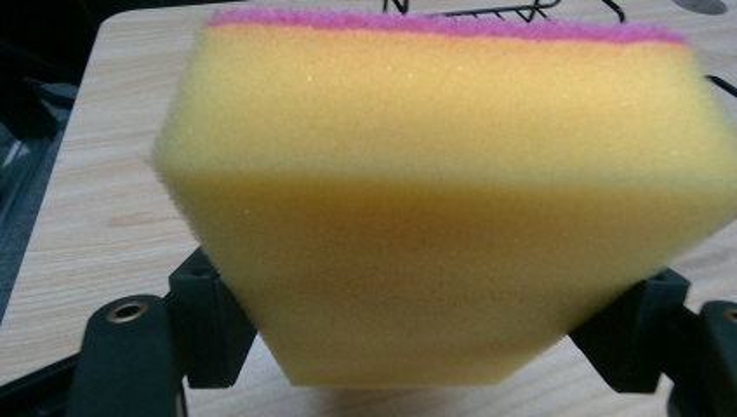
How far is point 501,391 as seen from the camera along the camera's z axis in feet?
0.503

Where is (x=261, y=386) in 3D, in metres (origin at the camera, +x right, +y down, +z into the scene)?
(-0.043, 0.072, 0.152)

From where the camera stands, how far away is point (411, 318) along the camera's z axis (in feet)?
0.220

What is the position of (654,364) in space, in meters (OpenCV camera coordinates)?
(0.052, 0.028, 0.069)

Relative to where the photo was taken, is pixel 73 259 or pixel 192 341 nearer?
pixel 192 341

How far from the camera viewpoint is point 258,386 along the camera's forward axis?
0.497 feet

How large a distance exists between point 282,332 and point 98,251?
0.162 meters

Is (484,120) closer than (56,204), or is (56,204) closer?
(484,120)

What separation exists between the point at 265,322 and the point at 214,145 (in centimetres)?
4.3

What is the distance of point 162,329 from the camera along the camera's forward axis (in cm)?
6.0

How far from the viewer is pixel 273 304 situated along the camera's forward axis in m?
0.062

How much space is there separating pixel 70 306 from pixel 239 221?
7.06 inches

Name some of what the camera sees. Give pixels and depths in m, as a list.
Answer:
- thick yellow sponge (444, 216): 0.041 m

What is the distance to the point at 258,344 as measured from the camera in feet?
0.530

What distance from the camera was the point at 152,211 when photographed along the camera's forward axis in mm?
201

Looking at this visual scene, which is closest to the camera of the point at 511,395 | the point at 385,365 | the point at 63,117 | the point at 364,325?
the point at 364,325

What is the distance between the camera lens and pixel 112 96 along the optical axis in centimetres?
25.7
